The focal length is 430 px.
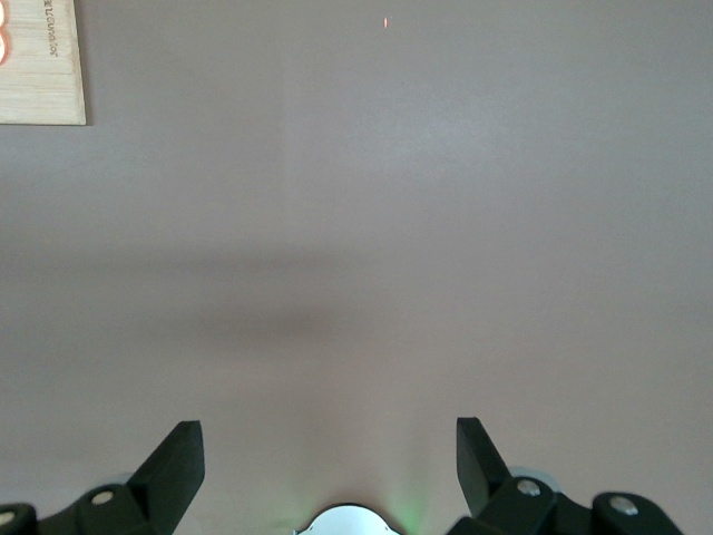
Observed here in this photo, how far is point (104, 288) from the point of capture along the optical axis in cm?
64.6

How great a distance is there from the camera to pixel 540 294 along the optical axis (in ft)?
2.100

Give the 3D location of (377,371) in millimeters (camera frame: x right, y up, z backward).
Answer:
(27, -158, -667)

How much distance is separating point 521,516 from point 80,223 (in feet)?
2.316

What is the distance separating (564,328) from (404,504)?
38.6 cm

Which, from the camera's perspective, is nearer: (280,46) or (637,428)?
(280,46)

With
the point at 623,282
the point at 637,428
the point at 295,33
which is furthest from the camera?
the point at 637,428

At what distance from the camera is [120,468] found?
705 mm

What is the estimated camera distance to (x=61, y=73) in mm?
582

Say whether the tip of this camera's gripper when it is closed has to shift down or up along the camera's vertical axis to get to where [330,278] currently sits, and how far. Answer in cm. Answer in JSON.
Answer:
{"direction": "up", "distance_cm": 4.7}

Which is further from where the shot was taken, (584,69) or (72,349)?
(72,349)

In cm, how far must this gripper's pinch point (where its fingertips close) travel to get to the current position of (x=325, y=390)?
52.8

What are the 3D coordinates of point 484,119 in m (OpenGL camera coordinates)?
(0.173, 0.207, -0.595)

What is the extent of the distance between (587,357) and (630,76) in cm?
40.5

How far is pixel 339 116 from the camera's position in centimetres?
59.6

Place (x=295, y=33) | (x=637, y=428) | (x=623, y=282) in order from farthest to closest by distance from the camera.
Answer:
(x=637, y=428)
(x=623, y=282)
(x=295, y=33)

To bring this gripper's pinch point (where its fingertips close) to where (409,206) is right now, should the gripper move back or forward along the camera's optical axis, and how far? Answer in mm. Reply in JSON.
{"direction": "forward", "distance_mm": 455}

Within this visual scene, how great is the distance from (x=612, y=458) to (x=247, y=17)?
859 millimetres

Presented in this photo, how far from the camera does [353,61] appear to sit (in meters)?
0.583

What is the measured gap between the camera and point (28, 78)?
583 mm

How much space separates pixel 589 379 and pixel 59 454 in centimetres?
86.0

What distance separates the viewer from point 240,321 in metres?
0.654

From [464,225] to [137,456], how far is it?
0.637 metres

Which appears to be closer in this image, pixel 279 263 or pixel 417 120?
pixel 417 120

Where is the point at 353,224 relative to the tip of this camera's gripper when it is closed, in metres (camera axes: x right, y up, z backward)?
(0.003, 0.124, -0.460)

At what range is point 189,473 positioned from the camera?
0.139 m

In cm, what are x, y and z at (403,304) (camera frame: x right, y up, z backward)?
(6.6, -5.3, -64.6)
